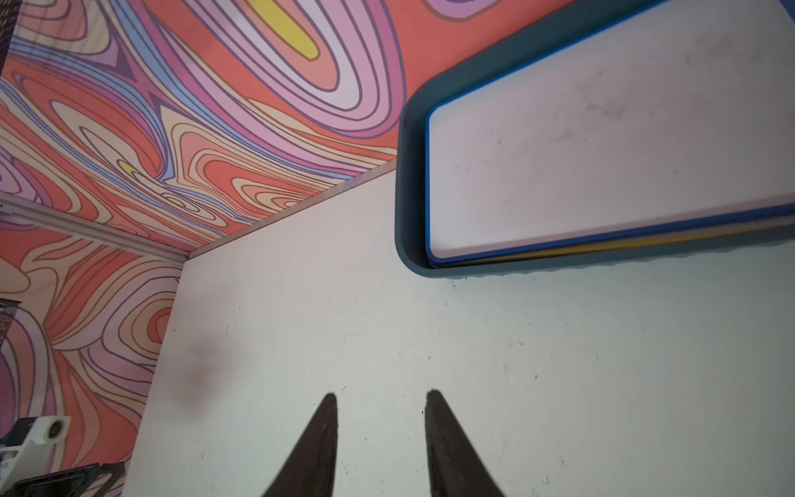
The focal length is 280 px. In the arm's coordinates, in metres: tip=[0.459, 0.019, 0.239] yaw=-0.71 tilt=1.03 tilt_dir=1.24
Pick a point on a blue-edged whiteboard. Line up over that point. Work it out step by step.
Blue-edged whiteboard: at (639, 131)
Going straight down, the gripper lands at: (510, 401)
Error right in the image ≈ 0.153 m
Error up in the image ≈ 0.198 m
Image right, in the arm's axes = (cos(yaw), sin(yaw)) = (cos(-0.71), sin(-0.71)) = (0.758, -0.652)
Image up, in the arm's axes = (-sin(yaw), cos(yaw)) = (0.652, 0.758)
Move = error right * image right + error up * image up = 0.153 * (0.758, -0.652) + 0.198 * (0.652, 0.758) = (0.245, 0.050) m
Target = tip + move = (0.459, 0.019) + (0.245, 0.050) = (0.704, 0.069) m
Length of the move = sqrt(0.245^2 + 0.050^2) = 0.250 m
Lined up already (within 0.02 m)? 0.250 >= 0.02, so no
